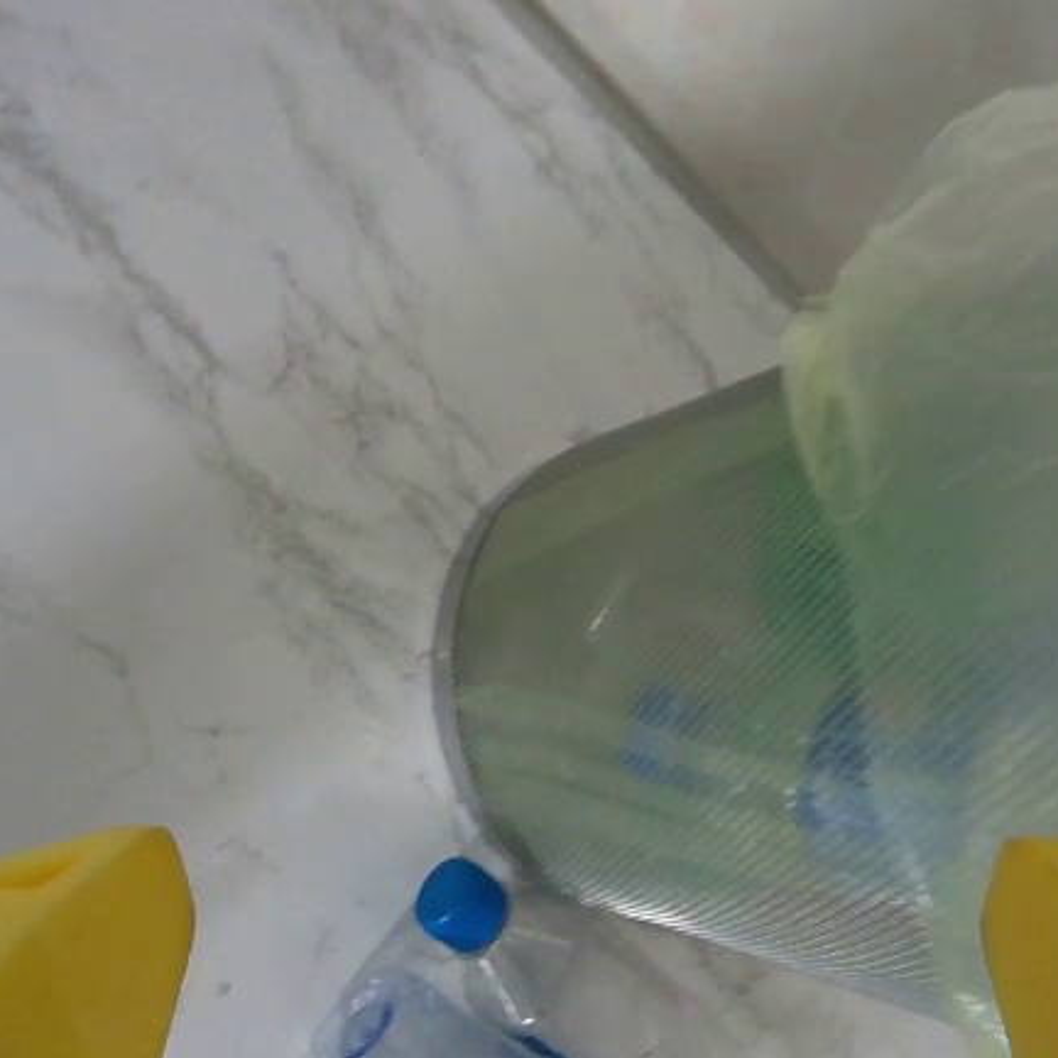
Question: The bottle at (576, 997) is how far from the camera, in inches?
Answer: It's roughly 14in from the lens.

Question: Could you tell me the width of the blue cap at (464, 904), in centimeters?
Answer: Best guess: 3cm.

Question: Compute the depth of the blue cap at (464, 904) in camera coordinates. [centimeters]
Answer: Estimated at 34cm.

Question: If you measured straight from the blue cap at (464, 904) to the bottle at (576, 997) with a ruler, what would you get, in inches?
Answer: Roughly 2in in a straight line.

